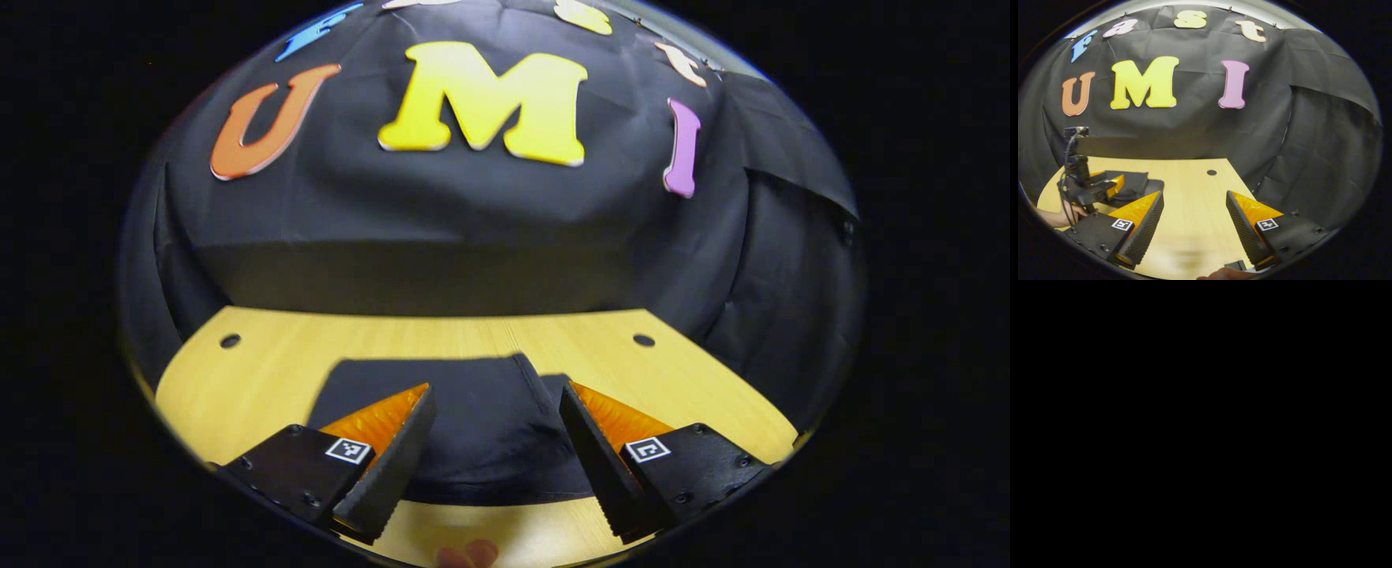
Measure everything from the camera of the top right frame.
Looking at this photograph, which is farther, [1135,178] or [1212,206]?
[1135,178]

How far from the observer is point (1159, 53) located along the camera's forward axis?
46.5cm

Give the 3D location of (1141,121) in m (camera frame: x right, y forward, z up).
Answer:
(-0.319, 0.570, 0.109)

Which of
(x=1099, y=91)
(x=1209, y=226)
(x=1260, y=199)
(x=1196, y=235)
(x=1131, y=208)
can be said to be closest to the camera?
(x=1131, y=208)

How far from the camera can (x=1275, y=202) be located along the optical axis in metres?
0.803

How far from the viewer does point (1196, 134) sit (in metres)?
0.682

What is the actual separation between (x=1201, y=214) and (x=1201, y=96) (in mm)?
597

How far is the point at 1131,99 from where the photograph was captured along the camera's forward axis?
0.519m

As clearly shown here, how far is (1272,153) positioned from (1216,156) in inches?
16.69

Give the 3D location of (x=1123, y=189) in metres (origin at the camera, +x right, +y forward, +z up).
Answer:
(-0.335, 0.397, -0.234)

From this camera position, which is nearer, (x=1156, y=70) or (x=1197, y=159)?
(x=1156, y=70)

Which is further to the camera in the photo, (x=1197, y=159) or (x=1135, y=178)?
(x=1197, y=159)

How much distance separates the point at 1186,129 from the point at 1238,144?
35.0cm

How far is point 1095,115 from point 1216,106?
2.273ft

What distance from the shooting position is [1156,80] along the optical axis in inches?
20.21

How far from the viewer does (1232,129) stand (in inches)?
28.45

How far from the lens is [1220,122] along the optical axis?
2.240 ft

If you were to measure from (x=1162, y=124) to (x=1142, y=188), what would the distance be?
0.365 m

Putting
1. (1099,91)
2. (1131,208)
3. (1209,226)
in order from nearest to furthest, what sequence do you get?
(1131,208)
(1209,226)
(1099,91)

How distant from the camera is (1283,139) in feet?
2.595

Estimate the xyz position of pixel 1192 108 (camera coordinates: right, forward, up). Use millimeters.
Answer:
(-63, 604, 181)

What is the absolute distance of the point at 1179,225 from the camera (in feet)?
1.054

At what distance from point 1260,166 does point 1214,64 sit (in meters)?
0.835
